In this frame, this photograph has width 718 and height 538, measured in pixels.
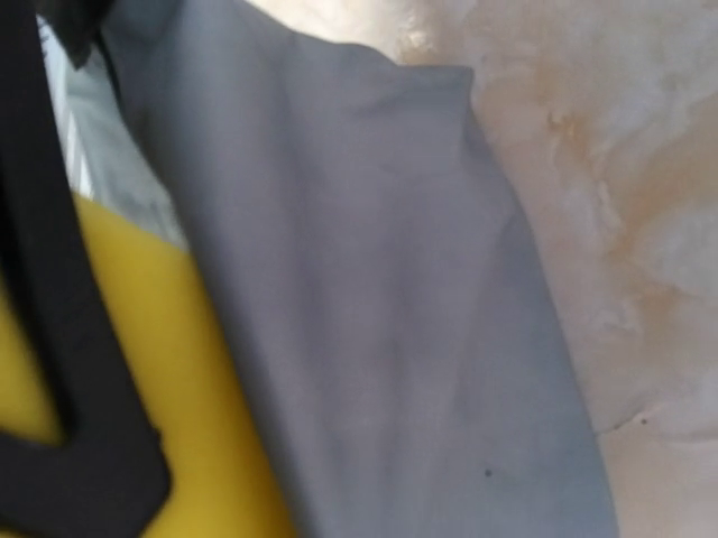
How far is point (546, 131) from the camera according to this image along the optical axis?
0.163 meters

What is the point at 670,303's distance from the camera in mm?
144

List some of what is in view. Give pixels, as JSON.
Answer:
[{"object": "sponge", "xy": [125, 337]}]

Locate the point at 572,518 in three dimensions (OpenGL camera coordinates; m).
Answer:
(0.064, -0.073, -0.154)

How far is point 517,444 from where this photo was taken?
0.159 m

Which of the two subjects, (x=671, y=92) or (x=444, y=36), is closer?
(x=671, y=92)

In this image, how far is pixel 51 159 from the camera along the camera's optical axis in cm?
6.3

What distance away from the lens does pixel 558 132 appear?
0.530ft

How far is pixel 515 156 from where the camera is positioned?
16.8 centimetres

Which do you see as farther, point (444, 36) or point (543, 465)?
point (444, 36)

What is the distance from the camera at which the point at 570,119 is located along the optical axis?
0.523ft

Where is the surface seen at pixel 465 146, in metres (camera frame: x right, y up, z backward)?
(0.034, 0.038, -0.172)

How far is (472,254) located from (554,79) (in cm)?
5.9

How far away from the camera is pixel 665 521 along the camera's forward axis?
0.465 ft

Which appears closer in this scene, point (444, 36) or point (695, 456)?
point (695, 456)

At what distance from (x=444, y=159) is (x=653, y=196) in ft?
0.202

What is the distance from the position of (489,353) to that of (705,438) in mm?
65
